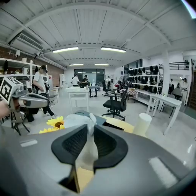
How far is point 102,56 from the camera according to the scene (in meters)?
3.478

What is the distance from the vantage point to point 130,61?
12.912ft

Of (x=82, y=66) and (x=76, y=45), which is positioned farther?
(x=82, y=66)

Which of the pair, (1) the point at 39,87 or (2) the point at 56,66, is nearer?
(1) the point at 39,87

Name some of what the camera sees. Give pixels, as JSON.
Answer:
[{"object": "white plastic packet", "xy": [87, 153]}]

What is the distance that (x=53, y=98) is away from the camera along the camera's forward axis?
7.726 ft

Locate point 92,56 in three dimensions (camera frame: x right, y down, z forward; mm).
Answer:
(-308, -2887, 3525)

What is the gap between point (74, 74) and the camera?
15.837ft

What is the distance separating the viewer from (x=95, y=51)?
2762 millimetres

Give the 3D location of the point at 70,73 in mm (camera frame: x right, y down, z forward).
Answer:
(-2582, -2344, 4722)

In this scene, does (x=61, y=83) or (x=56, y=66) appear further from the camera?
(x=61, y=83)

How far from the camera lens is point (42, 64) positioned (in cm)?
219.8

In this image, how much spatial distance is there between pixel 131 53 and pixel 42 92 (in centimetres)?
433.4

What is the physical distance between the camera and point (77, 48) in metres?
1.880

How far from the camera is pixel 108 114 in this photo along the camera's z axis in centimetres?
163.6

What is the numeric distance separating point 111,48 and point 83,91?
2280 millimetres

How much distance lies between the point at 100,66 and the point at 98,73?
640 mm

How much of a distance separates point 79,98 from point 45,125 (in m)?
1.175
